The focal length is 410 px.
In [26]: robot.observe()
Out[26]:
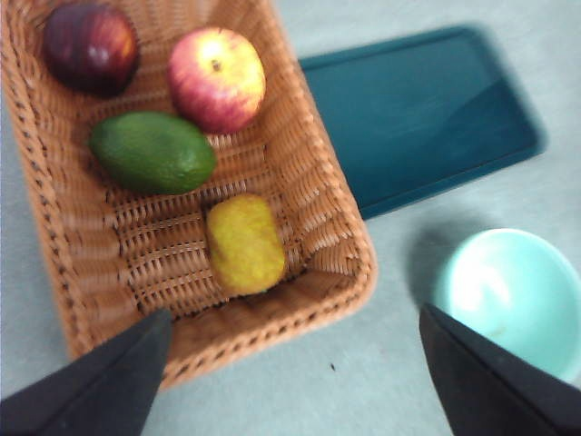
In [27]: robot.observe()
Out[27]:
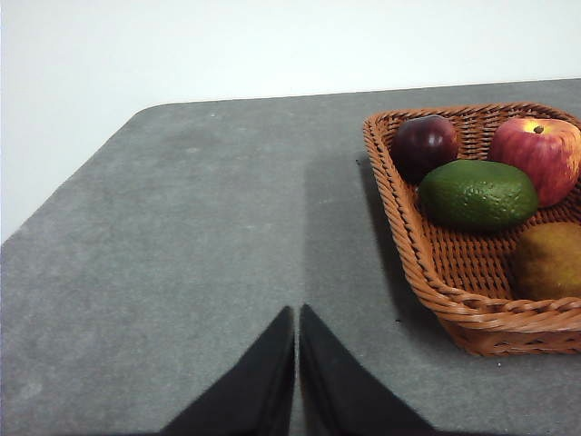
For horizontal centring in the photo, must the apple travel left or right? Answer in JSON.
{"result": "left"}
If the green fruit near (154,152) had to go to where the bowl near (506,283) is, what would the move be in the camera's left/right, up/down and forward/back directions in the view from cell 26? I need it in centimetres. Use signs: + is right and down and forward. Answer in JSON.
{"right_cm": 28.2, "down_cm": 10.2, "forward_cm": 10.1}
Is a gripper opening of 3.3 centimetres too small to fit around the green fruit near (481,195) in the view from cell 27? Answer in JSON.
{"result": true}
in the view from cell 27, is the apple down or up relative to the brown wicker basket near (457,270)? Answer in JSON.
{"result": "up"}
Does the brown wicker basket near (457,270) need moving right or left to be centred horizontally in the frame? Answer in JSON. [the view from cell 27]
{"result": "left"}
